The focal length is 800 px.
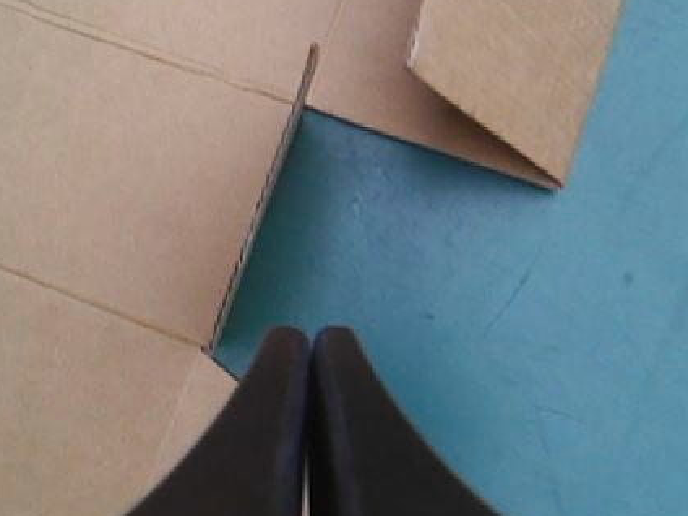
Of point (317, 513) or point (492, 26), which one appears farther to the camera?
point (492, 26)

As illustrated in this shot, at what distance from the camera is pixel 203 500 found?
0.076 m

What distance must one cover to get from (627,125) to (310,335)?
0.467ft

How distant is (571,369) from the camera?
0.976 feet

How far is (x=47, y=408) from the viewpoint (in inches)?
11.82

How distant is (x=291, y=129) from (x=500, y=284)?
0.342 ft

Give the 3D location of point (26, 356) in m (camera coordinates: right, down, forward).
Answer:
(-0.119, 0.037, 0.303)

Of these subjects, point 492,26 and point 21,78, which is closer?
point 492,26

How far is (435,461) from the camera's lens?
0.284 feet

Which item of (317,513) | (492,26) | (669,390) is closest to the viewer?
(317,513)

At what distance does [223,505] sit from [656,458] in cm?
25.2

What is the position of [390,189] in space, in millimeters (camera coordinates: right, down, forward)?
(18, -26, 306)

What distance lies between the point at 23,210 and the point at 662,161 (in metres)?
0.244

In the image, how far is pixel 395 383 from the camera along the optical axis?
0.980 feet

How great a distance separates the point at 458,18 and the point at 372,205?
0.290 feet

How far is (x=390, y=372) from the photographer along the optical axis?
0.982 feet

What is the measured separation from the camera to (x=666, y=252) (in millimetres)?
301

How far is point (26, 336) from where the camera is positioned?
30.3 centimetres

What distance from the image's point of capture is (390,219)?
30.5 cm

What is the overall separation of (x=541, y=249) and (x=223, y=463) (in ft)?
0.773

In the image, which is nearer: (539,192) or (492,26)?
(492,26)

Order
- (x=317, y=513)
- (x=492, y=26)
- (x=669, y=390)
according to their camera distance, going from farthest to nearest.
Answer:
(x=669, y=390) → (x=492, y=26) → (x=317, y=513)

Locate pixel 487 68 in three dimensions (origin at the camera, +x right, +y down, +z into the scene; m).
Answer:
(0.046, -0.060, 0.252)
